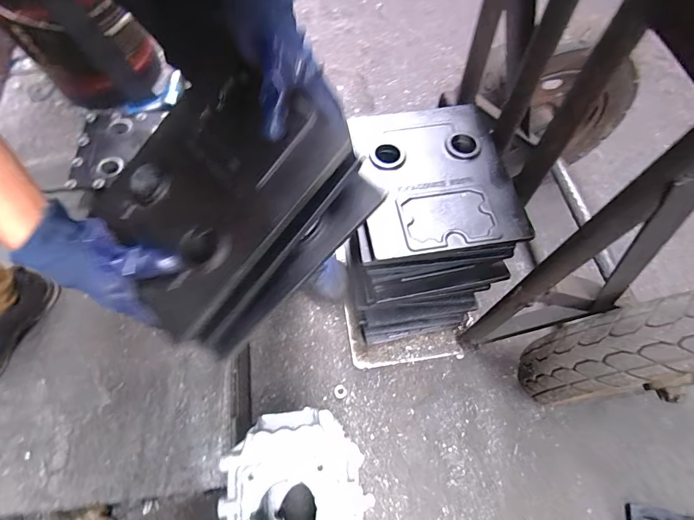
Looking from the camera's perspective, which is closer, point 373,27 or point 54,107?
point 54,107

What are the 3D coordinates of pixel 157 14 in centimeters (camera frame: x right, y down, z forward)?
(-19.8, -25.7, 40.2)

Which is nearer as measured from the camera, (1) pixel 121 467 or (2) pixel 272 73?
(2) pixel 272 73

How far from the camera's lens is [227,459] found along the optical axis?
0.534 meters

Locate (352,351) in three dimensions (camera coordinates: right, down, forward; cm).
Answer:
(1.1, 20.0, 84.3)

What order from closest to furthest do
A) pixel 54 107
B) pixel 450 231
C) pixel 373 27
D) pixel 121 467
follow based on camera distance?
1. pixel 450 231
2. pixel 121 467
3. pixel 54 107
4. pixel 373 27

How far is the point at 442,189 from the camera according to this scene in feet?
1.756

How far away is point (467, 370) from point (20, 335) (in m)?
0.864

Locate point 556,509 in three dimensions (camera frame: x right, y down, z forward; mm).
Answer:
(381, 454, 701)

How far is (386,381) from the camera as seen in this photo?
818 mm

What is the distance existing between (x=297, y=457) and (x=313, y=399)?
27.6cm

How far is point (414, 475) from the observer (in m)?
0.739

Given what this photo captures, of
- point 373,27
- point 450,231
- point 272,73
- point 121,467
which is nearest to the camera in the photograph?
point 272,73

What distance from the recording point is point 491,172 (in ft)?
1.784

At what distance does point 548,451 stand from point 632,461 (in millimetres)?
145

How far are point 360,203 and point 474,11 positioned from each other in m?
1.279

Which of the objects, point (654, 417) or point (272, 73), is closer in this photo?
point (272, 73)

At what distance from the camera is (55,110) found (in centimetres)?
98.2

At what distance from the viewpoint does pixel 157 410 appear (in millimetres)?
651

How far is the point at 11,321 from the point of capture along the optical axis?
0.674 metres

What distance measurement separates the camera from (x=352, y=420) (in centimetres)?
78.9

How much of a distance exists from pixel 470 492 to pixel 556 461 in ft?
0.584

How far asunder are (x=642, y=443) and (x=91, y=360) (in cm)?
103.3
